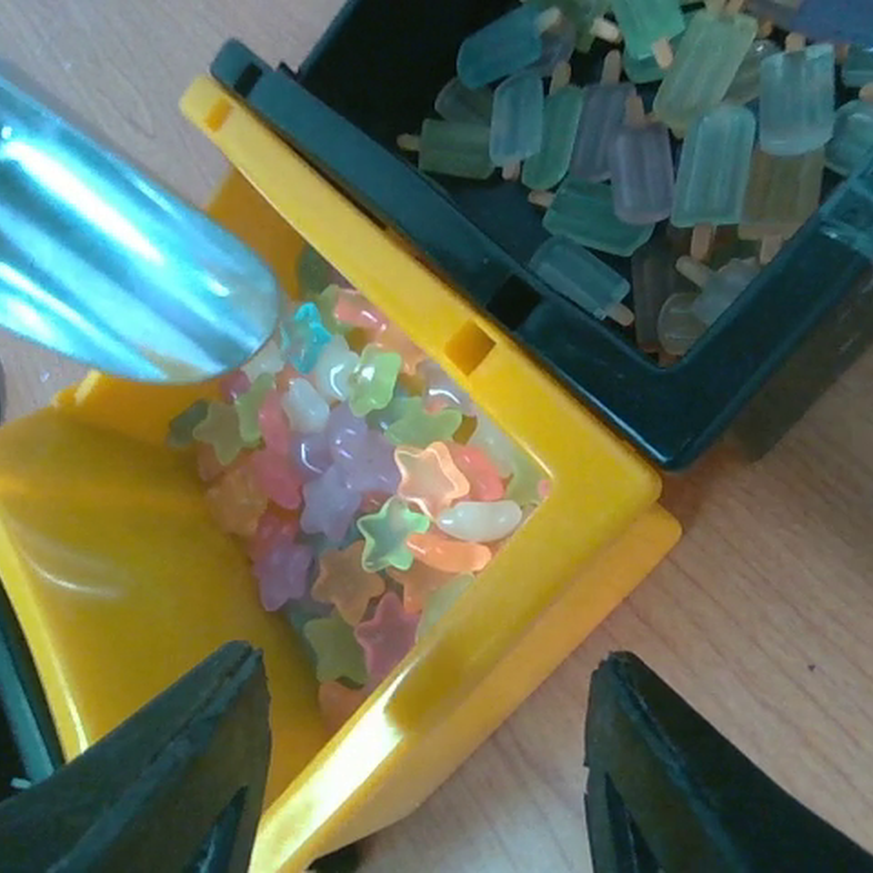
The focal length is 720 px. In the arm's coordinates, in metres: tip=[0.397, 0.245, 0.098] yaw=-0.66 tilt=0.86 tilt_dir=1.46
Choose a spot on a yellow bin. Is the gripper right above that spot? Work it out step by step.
Yellow bin: at (124, 582)
Going straight down, the gripper lands at: (453, 685)
Error right in the picture ≈ -0.108 m
Error up in the picture ≈ 0.017 m
Picture right, in the arm's axes = (cos(yaw), sin(yaw)) = (cos(-0.66), sin(-0.66)) = (0.790, -0.613)
Picture up, in the arm's axes = (-sin(yaw), cos(yaw)) = (0.613, 0.790)
Move = error right × picture right + error up × picture up = -0.108 × (0.790, -0.613) + 0.017 × (0.613, 0.790) = (-0.075, 0.080) m
New position = tip + move = (0.397, 0.245) + (-0.075, 0.080) = (0.322, 0.325) m
Distance to move = √((-0.075)² + 0.080²) = 0.110 m
Lined up (within 0.02 m)? 0.110 ≥ 0.02, so no
